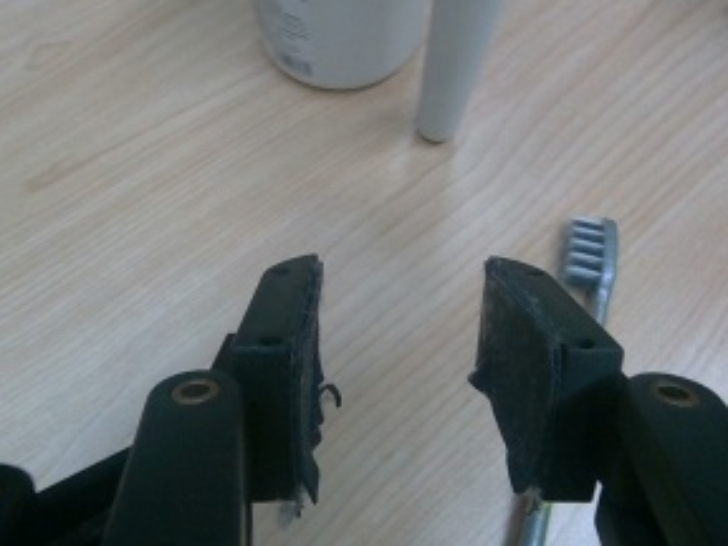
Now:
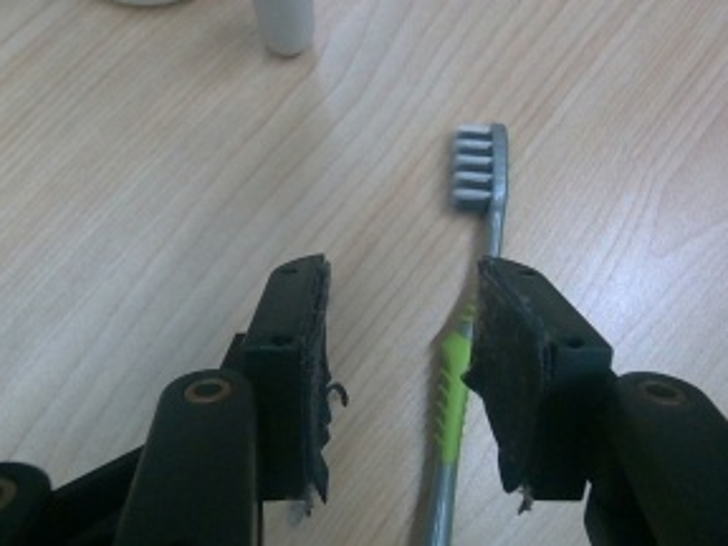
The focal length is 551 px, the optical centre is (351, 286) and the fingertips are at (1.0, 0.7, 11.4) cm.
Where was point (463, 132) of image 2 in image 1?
[578, 221]
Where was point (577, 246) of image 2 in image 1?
[673, 336]
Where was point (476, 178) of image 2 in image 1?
[587, 259]
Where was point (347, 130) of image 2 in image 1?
[475, 206]
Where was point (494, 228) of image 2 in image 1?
[599, 303]
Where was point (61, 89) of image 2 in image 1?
[245, 139]
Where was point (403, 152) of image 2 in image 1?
[521, 232]
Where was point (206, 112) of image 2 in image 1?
[358, 174]
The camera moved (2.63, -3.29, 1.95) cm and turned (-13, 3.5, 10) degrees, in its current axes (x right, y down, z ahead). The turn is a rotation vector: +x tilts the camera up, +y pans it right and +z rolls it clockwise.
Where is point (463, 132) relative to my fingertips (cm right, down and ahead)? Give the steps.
Match in image 1: (578, 221)
Lens distortion: small
Corrected for the turn = (578, 221) rotated by (13, -3.5, -10) degrees = (526, 54)
Disparity in y = 54 - 132 = -78 px
Pixels from centre = 54 - 286 = -232 px
Depth = (focal length · move down - pixels from centre · move ahead) / disparity = (551 · (-3.29) - (-232) · 1.95) / (-78) = (-1812.79 - (-452.4)) / (-78) = -1360.39 / (-78) = 17.4 cm
Right of the camera = (x - centre x) · depth / focal length = (463 - 351) · 17.4 / 551 = 3.5 cm
Down from the camera = (y - centre y) · depth / focal length = (132 - 286) · 17.4 / 551 = -4.9 cm
From the fingertips = (right, down, depth) - fingertips = (3.5, -4.9, 17.4) - (1.0, 0.7, 11.4) = (2.5, -5.6, 6.0) cm
If I closed now, would that point be between the fingertips? no
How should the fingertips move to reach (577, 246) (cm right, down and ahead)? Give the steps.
Match in image 1: (673, 336)
Lens distortion: small
Corrected for the turn = (673, 336) rotated by (13, -3.5, -10) degrees = (627, 158)
Disparity in y = 158 - 246 = -88 px
Pixels from centre = 158 - 286 = -128 px
Depth = (focal length · move down - pixels from centre · move ahead) / disparity = (551 · (-3.29) - (-128) · 1.95) / (-88) = (-1812.79 - (-249.6)) / (-88) = -1563.19 / (-88) = 17.8 cm
Right of the camera = (x - centre x) · depth / focal length = (577 - 351) · 17.8 / 551 = 7.3 cm
Down from the camera = (y - centre y) · depth / focal length = (246 - 286) · 17.8 / 551 = -1.3 cm
From the fingertips = (right, down, depth) - fingertips = (7.3, -1.3, 17.8) - (1.0, 0.7, 11.4) = (6.3, -2.0, 6.4) cm
If I closed now, would that point be between the fingertips? no
